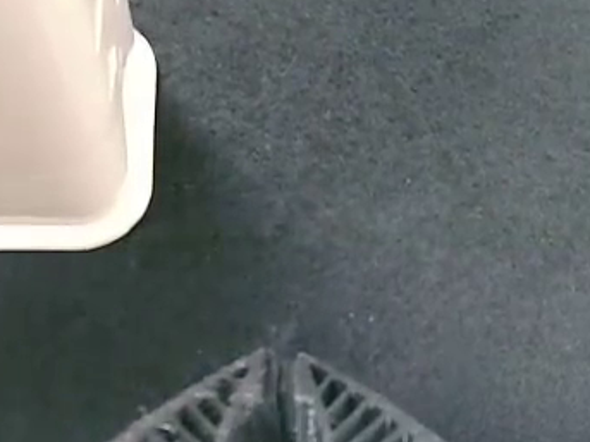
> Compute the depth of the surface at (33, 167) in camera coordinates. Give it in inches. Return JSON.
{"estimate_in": 6.7}
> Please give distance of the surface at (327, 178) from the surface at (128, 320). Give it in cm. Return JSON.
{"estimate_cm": 6.4}
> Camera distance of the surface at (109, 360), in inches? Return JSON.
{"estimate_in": 7.4}
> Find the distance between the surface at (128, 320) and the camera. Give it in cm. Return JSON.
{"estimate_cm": 19.1}
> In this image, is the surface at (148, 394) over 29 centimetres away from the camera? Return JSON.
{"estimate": false}
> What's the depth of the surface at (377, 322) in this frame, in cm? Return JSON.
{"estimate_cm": 19.3}
